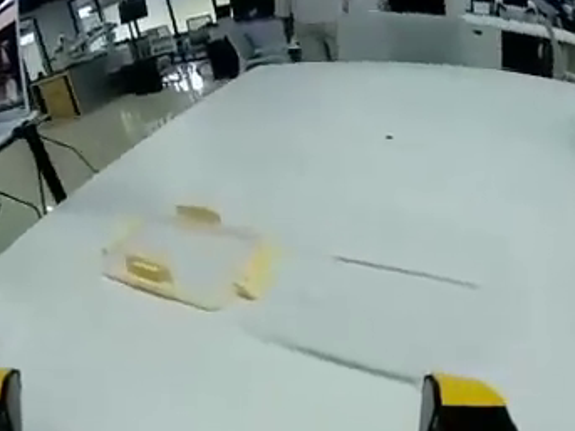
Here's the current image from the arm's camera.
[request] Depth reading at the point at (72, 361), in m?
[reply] 0.263 m
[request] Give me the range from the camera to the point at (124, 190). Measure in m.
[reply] 0.525 m
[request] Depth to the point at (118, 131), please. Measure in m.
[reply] 3.075 m
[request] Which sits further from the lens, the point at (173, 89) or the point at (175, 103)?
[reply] The point at (173, 89)
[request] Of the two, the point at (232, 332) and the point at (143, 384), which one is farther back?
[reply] The point at (232, 332)
